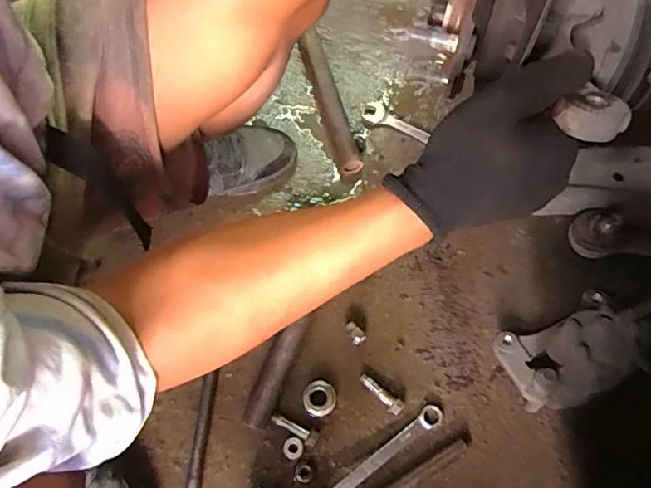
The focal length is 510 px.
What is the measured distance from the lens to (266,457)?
606 mm

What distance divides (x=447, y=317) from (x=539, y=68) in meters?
0.414

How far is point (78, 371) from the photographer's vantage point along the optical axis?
0.257 m

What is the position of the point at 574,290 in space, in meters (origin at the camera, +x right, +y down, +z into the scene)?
(0.325, 0.061, 0.665)

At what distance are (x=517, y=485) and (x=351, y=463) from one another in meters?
0.194

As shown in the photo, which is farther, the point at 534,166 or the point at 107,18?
the point at 107,18

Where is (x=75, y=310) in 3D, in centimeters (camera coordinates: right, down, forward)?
(-13.8, 3.7, 28.0)

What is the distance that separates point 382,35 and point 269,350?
536 mm

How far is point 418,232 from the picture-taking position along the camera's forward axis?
1.045 ft

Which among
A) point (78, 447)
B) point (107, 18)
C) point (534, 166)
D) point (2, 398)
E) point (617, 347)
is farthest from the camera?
point (617, 347)

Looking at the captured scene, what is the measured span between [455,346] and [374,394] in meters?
0.121

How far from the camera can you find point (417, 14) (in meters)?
0.836

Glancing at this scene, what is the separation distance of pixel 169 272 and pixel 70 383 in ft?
0.298

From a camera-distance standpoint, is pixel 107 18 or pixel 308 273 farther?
pixel 107 18

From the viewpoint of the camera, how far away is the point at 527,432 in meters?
0.610

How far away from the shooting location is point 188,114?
41.4 cm

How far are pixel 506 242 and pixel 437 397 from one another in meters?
0.230

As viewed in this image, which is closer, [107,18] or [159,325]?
[159,325]

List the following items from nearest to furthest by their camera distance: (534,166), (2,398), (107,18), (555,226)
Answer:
(2,398) < (534,166) < (107,18) < (555,226)

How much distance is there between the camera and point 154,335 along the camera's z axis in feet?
1.001

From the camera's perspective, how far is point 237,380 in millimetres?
629

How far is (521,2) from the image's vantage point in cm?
35.8

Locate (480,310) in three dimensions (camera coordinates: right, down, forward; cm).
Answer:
(20.2, 8.7, 66.5)
